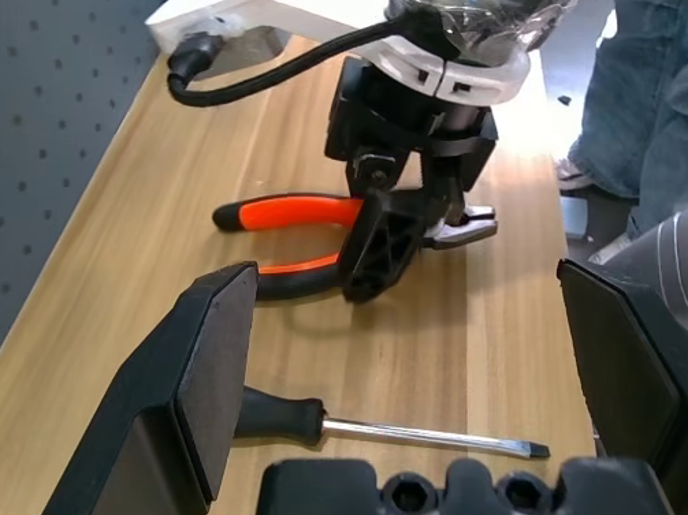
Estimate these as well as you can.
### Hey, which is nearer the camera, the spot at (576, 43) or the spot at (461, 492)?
The spot at (461, 492)

